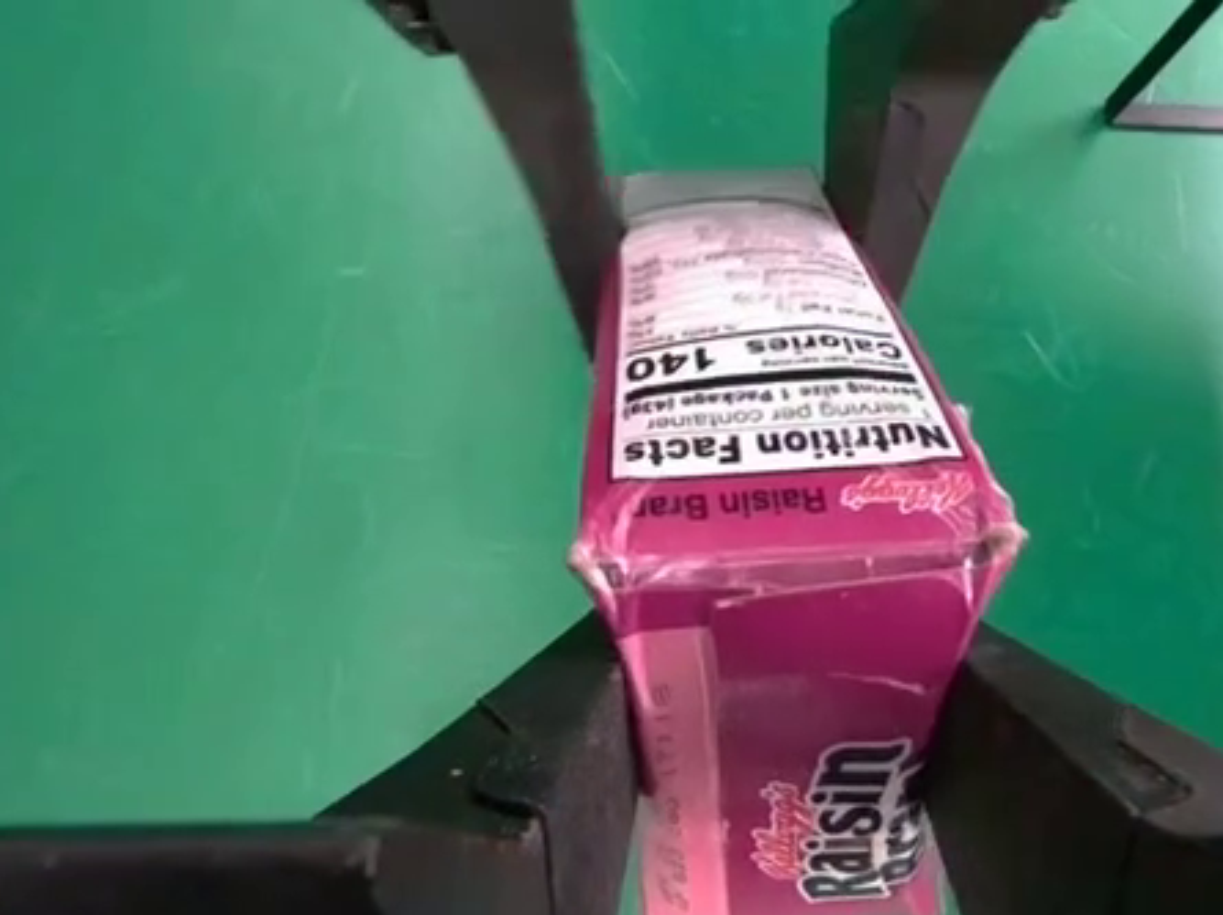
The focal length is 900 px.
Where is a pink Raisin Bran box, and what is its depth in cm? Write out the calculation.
Pixel: (798, 545)
Edge pixels: (582, 575), (1016, 522)
Span in the image = √((1016 - 582)² + (575 - 522)²) = 437 px
Physical span ≈ 4.0 cm
Distance = focal length × physical span / span in the image = 900 × 4.0 / 437 = 8.2 cm
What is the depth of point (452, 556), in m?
0.285
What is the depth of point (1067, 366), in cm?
33.3
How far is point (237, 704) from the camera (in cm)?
26.6
